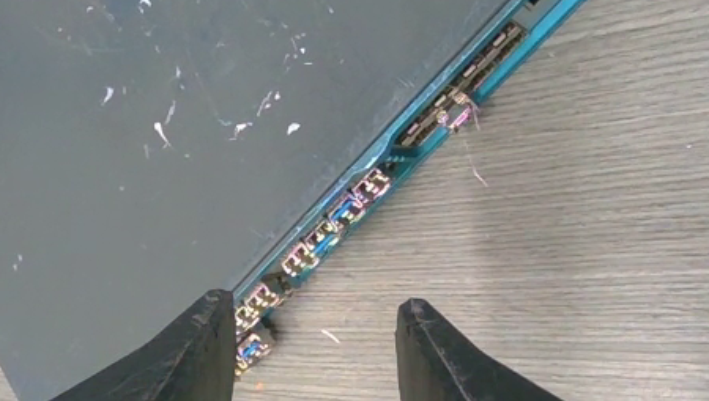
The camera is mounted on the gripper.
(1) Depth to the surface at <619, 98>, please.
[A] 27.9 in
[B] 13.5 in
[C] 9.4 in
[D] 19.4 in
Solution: [C] 9.4 in
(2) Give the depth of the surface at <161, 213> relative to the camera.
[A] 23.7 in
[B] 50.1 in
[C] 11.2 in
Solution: [C] 11.2 in
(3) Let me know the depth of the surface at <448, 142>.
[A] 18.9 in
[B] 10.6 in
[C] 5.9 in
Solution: [B] 10.6 in
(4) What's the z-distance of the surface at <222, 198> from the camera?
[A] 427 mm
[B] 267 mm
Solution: [B] 267 mm
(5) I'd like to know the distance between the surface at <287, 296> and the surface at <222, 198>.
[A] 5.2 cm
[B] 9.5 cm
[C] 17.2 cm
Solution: [A] 5.2 cm
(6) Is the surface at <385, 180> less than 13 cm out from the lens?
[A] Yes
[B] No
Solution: [B] No
